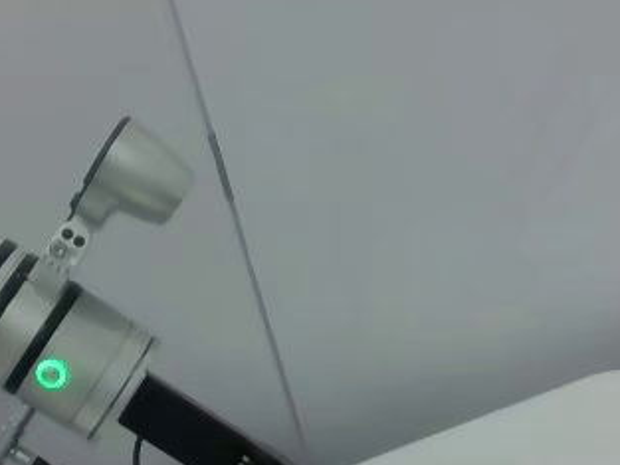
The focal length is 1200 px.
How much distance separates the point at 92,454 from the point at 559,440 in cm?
29.7

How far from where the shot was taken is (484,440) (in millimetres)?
744

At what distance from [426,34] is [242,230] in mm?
176

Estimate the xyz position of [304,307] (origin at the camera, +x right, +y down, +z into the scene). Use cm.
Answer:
(-0.4, 5.1, 80.7)

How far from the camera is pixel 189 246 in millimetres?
780

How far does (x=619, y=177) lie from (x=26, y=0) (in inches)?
16.38

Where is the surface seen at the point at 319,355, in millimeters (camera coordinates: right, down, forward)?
(7, 84, 816)

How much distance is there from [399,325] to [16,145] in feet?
0.93

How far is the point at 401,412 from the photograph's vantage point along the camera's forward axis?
32.99 inches

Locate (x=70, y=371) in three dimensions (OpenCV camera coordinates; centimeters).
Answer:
(-9.8, 5.7, 48.5)

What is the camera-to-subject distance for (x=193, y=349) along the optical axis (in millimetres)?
791

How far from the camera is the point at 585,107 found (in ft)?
2.74

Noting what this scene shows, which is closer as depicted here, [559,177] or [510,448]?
[510,448]

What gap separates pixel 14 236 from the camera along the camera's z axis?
0.74 metres

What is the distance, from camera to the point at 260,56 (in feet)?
2.54

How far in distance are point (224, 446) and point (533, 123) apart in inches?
15.83

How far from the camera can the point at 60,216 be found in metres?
0.75

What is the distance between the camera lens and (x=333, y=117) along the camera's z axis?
0.79 metres

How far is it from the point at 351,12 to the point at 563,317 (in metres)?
0.26

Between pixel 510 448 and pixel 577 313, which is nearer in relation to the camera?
pixel 510 448
